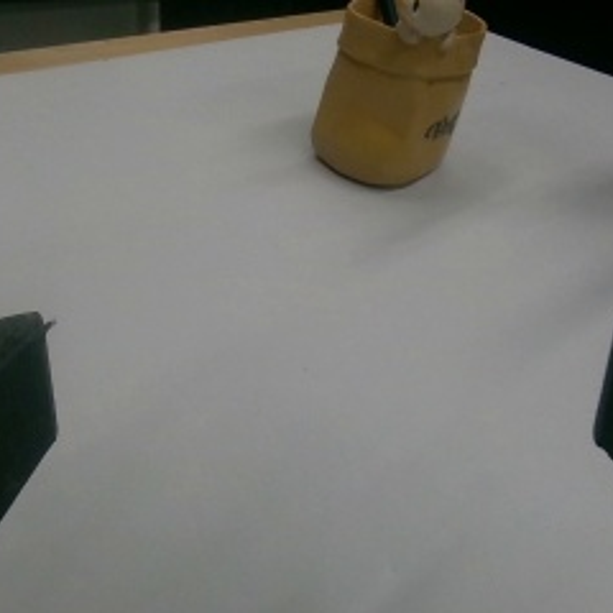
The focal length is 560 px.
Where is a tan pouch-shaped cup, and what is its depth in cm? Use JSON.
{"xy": [394, 95], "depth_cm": 27.0}
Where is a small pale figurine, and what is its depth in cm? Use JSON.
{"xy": [420, 26], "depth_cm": 24.3}
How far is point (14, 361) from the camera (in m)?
0.072
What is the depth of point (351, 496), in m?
0.166
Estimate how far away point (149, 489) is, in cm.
16.0
